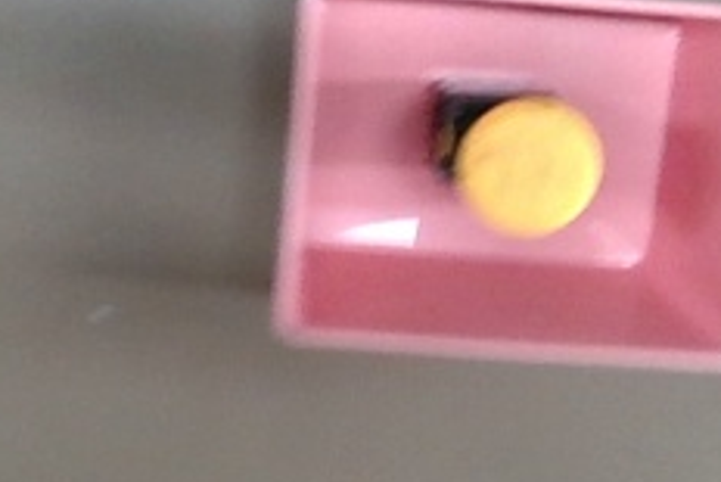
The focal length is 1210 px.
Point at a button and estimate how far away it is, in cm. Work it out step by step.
Position in the image: (526, 166)
Edge pixels: (478, 217), (579, 116)
Apparent span = sqrt((579 - 478)^2 + (217 - 116)^2) = 143 px
Actual span ≈ 4.1 cm
Depth = focal length * actual span / apparent span = 1210 * 4.1 / 143 = 34.7 cm
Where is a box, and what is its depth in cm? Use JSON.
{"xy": [719, 206], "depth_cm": 38.4}
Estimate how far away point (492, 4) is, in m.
0.399
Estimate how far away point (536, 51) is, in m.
0.414
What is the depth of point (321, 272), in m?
0.402
